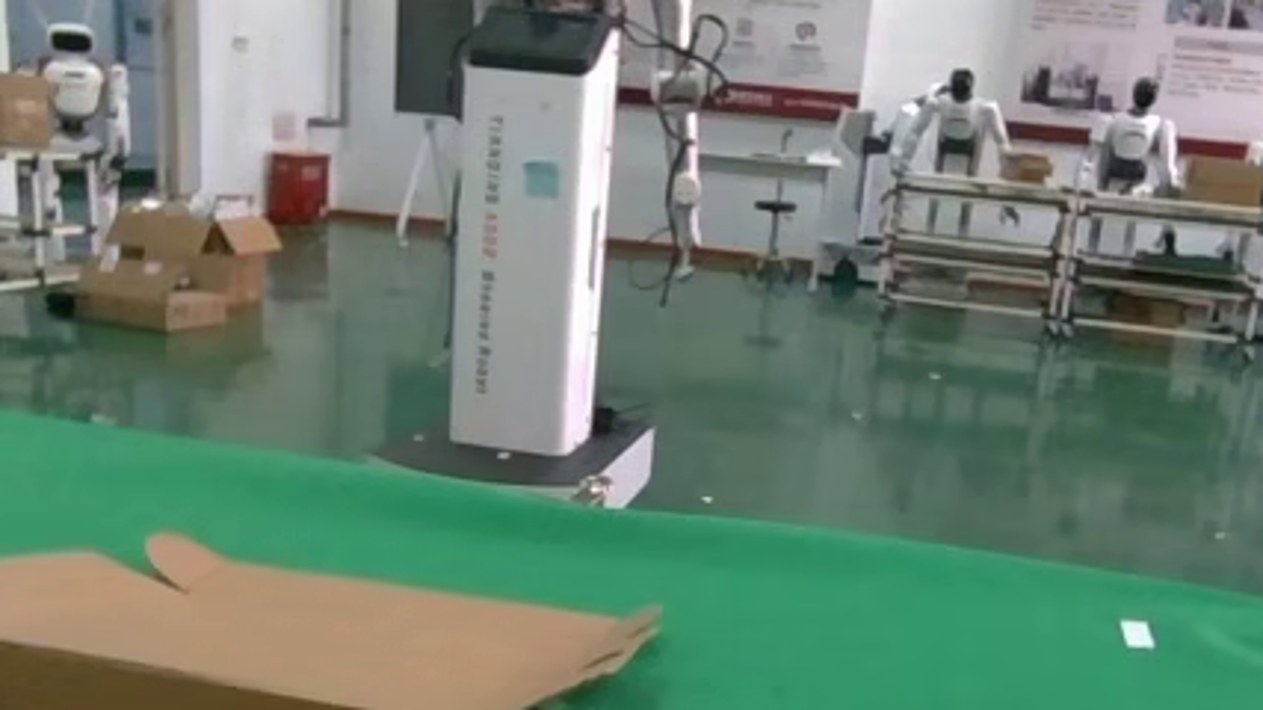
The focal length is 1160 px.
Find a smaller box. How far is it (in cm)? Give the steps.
Location: (1220, 181)
Endpoints: (1186, 176), (1262, 187)
Span in the image = sqrt((1262 - 1186)**2 + (187 - 176)**2) = 77 px
Physical span ~ 35.9 cm
Distance = focal length * physical span / span in the image = 1160 * 35.9 / 77 = 540.8 cm
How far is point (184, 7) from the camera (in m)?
5.953
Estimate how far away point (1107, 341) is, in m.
5.733
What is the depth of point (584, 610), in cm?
68.1
